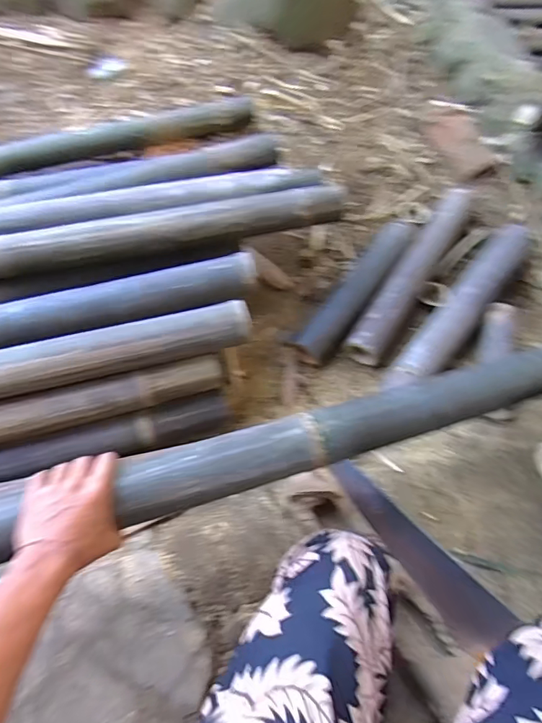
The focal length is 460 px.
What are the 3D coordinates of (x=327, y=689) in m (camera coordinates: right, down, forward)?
(0.053, 0.307, 0.435)

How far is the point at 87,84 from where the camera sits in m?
1.234

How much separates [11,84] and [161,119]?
1.387 ft

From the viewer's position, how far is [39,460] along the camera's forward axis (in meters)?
0.788

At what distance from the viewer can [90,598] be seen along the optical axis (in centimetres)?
69.6

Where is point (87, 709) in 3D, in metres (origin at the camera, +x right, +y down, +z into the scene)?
(-0.252, 0.476, 0.635)

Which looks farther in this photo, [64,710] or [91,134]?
[91,134]

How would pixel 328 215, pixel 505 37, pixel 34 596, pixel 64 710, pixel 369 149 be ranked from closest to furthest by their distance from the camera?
pixel 34 596 < pixel 64 710 < pixel 328 215 < pixel 369 149 < pixel 505 37

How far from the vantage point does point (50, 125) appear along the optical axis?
1.223 m

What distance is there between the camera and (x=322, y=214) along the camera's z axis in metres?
0.849

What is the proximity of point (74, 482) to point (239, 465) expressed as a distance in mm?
183

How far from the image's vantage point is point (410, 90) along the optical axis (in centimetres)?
127.5

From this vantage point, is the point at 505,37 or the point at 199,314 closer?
the point at 199,314

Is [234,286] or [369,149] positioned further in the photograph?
[369,149]

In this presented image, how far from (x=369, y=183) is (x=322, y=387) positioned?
56.1 cm

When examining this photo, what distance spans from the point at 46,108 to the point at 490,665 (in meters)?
1.481

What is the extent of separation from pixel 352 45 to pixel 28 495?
137.8cm

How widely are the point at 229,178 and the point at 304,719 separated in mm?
823

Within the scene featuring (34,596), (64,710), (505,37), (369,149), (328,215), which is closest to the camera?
(34,596)

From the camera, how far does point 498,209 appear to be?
108.0 cm

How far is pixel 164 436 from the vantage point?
0.828m

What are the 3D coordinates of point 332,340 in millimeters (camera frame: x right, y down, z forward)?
(123, -43, 932)

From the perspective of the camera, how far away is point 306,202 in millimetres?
824
